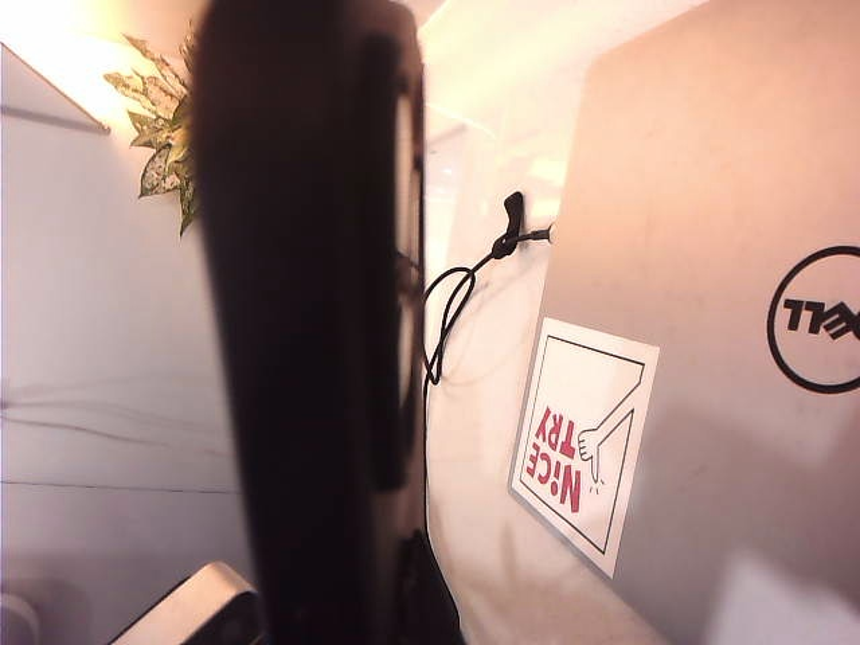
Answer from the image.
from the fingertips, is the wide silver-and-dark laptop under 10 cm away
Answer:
no
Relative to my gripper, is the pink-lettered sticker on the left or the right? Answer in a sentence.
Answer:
To center on the pink-lettered sticker, the arm must translate right.
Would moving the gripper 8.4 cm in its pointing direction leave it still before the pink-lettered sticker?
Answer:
yes
